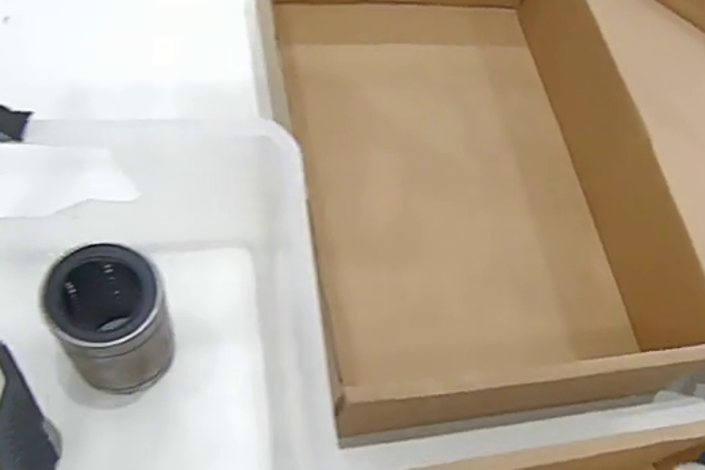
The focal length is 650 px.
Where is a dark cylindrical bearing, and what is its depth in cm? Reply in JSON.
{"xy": [103, 301], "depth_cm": 30.5}
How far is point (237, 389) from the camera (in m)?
0.342
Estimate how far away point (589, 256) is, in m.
0.414
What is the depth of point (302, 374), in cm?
25.5
